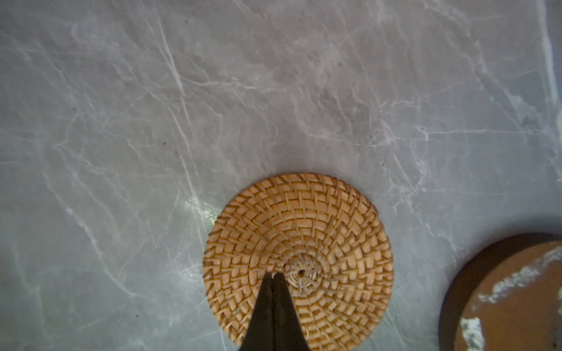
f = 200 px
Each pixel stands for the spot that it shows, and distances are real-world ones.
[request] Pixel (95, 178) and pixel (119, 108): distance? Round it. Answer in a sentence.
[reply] I'd say 4cm.
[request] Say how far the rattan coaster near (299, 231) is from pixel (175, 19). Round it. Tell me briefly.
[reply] Roughly 13cm.
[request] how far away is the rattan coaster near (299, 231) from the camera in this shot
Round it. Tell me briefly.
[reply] 11cm from the camera.
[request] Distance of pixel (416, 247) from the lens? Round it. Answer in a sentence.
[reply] The camera is 11cm from pixel (416, 247).
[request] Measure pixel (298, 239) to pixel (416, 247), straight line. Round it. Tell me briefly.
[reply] Approximately 7cm.
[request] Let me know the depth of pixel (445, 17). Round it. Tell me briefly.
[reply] Somewhere near 10cm.
